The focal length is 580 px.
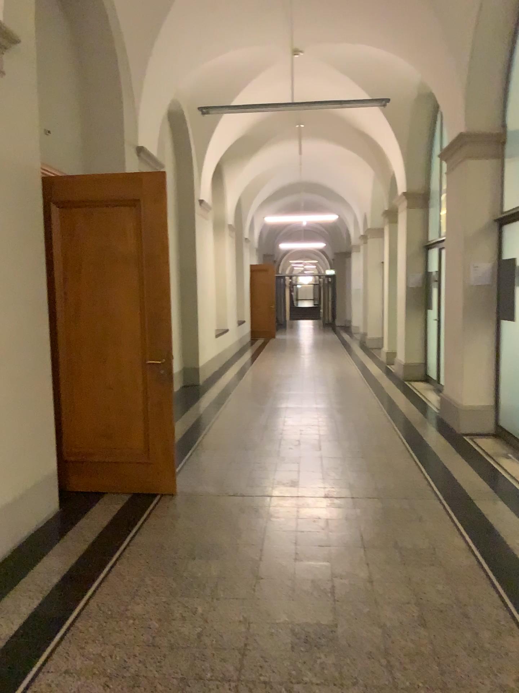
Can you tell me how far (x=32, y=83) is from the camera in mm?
3568

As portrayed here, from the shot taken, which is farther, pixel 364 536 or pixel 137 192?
pixel 137 192

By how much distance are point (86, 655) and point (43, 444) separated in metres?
1.68

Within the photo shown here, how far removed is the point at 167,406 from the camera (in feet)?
14.0

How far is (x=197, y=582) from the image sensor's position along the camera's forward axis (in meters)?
3.00

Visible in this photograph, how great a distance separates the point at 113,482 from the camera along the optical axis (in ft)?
14.3

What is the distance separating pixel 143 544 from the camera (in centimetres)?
345

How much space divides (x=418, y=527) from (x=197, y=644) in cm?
173

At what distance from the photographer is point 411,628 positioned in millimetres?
2580

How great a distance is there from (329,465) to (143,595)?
7.57 feet

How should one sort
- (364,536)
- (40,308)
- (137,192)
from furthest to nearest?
(137,192), (40,308), (364,536)

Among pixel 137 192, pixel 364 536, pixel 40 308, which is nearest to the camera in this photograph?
pixel 364 536

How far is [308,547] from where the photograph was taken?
3.38 meters

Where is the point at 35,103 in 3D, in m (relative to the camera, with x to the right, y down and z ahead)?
(-1.43, -1.53, 3.65)

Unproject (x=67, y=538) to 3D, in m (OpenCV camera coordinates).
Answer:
(-1.19, 1.19, 3.55)

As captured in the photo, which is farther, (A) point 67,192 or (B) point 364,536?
(A) point 67,192

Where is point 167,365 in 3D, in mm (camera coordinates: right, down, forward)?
(-690, 156, 4277)

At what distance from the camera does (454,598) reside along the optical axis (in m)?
2.83

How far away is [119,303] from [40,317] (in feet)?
2.08

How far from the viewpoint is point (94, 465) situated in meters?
4.38

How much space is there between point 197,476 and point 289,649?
2356 millimetres

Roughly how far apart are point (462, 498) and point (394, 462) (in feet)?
2.65
